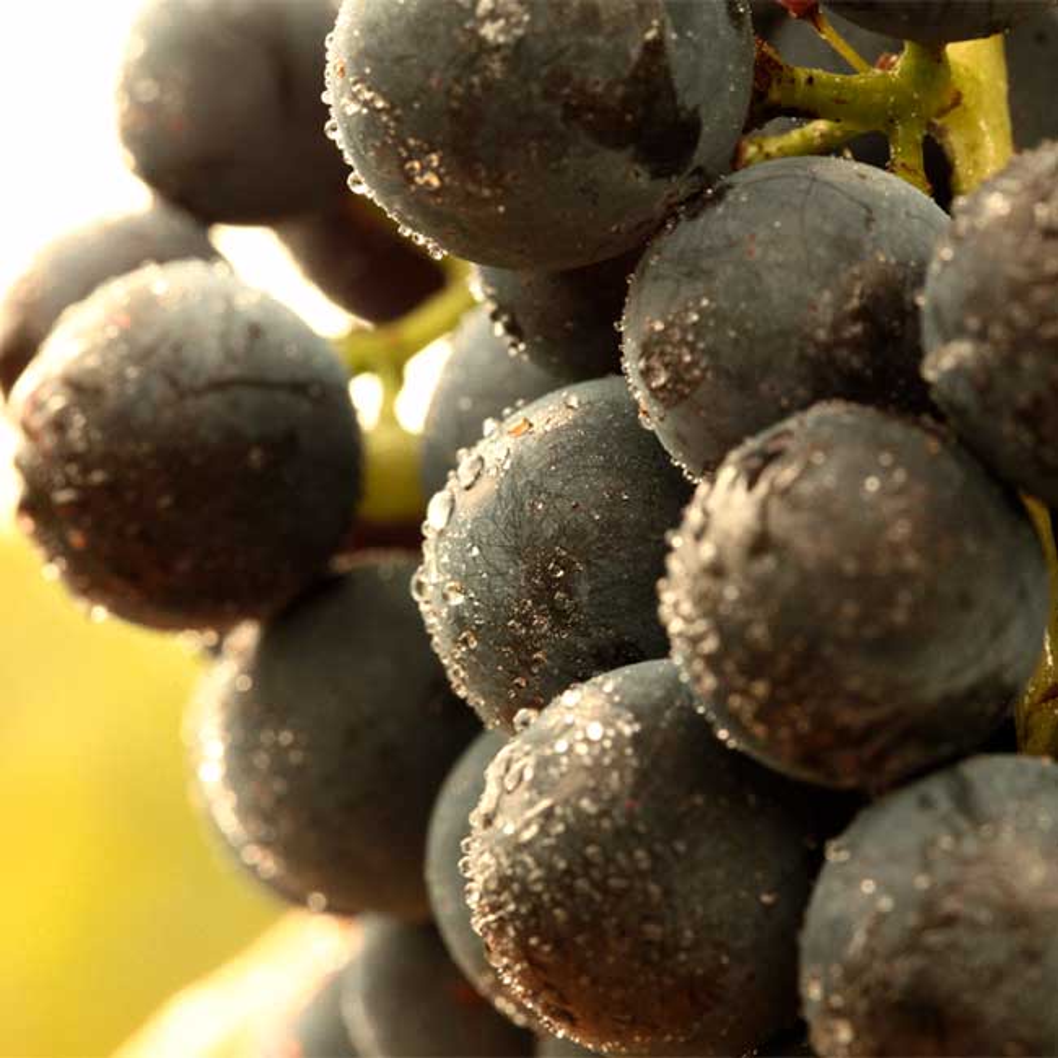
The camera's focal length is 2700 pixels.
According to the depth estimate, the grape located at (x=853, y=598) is 0.113 meters from the camera.
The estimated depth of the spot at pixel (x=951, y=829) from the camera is 0.114 meters.
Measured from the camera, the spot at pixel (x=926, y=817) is 0.115 meters away.
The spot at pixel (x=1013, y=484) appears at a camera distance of 0.116 meters.
